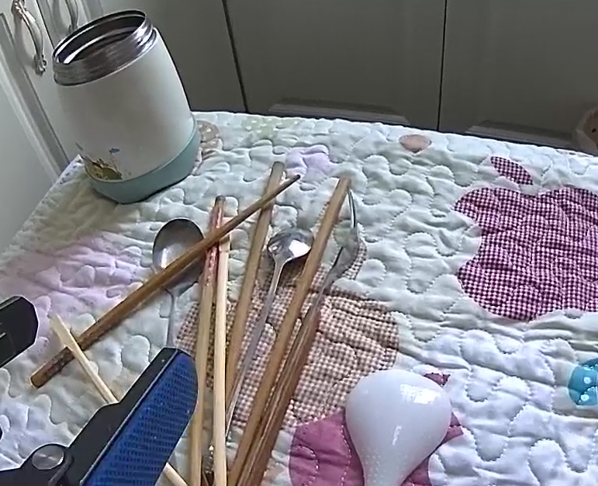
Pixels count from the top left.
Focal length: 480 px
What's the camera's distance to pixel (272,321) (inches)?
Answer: Around 11.3 inches.
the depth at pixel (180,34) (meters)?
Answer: I'd estimate 0.812 meters.
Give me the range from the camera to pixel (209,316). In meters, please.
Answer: That's 0.289 meters.
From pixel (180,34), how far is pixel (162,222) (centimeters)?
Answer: Around 59.6 centimeters, point to point.
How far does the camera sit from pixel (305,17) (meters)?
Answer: Estimated at 0.889 meters.
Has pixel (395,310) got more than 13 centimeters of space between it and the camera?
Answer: yes
